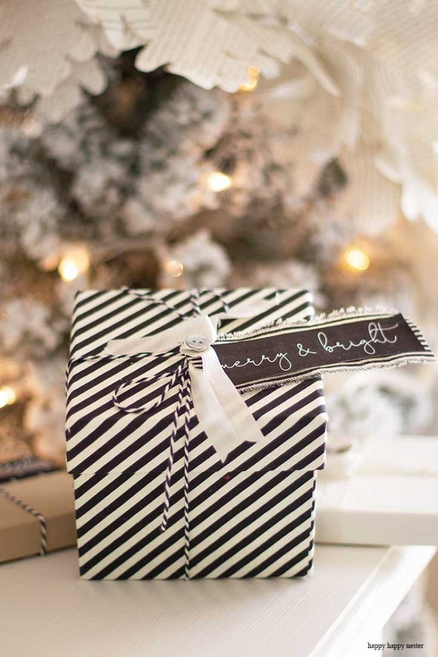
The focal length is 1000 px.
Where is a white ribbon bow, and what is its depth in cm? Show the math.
Pixel: (207, 380)
Opposite edges: (175, 326), (249, 441)
Span in the image = sqrt((249 - 175)^2 + (441 - 326)^2) = 137 px
True span: about 6.1 cm
Distance = focal length * true span / span in the image = 1000 * 6.1 / 137 = 44.5 cm
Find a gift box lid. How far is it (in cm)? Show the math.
Pixel: (153, 429)
Opposite edges: (68, 370), (324, 409)
Span in the image = sqrt((324 - 68)^2 + (409 - 370)^2) = 259 px
True span: about 11.4 cm
Distance = focal length * true span / span in the image = 1000 * 11.4 / 259 = 44.0 cm
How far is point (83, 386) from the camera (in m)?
0.446
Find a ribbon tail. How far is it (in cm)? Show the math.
Pixel: (221, 407)
Opposite edges: (202, 352), (237, 446)
Span in the image = sqrt((237 - 202)^2 + (446 - 352)^2) = 100 px
True span: about 4.4 cm
Distance = focal length * true span / span in the image = 1000 * 4.4 / 100 = 44.0 cm
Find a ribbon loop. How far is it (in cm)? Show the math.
Pixel: (146, 380)
Opposite edges: (115, 405), (187, 369)
Span in the image = sqrt((187 - 115)^2 + (405 - 369)^2) = 80 px
True span: about 3.6 cm
Distance = focal length * true span / span in the image = 1000 * 3.6 / 80 = 45.0 cm
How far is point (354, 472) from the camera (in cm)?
51.7
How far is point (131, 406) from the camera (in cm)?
44.0
